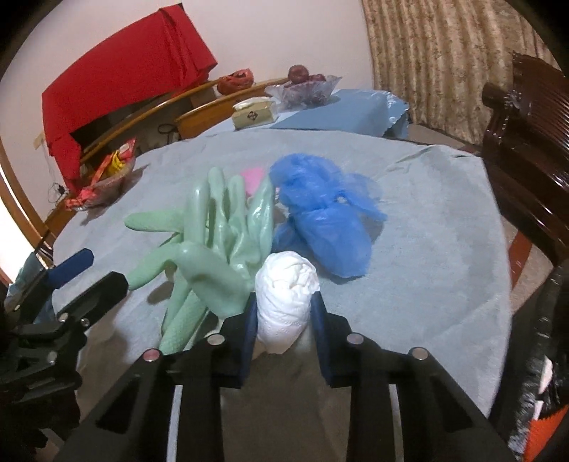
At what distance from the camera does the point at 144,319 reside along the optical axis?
179mm

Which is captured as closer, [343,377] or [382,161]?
[343,377]

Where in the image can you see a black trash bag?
(544, 355)

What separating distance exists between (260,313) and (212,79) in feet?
5.656

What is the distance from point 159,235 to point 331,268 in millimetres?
249

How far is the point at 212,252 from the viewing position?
114mm

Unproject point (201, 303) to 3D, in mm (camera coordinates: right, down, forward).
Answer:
(-54, 39, 131)

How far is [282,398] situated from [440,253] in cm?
16.3

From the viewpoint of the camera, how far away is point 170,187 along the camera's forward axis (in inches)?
15.43

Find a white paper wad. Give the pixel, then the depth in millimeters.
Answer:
(286,287), 107 millimeters

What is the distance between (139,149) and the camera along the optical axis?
4.077ft

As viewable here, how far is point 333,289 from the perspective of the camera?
6.24 inches

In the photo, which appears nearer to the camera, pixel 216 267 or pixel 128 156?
pixel 216 267

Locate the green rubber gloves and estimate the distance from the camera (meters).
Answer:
(217, 242), 0.130 meters

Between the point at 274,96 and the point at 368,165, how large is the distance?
533 millimetres

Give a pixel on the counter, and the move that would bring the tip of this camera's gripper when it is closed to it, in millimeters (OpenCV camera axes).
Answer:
(426, 256), offset (116, -25, 24)

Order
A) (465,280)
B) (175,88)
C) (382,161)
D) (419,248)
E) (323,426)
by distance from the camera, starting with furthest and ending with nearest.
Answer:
(175,88) → (382,161) → (419,248) → (465,280) → (323,426)

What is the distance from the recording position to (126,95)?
0.829 meters

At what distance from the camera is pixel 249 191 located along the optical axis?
0.244 metres

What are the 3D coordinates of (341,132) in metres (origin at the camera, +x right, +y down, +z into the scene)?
(0.108, -0.207, 0.362)

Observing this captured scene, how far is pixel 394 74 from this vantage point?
148.1cm
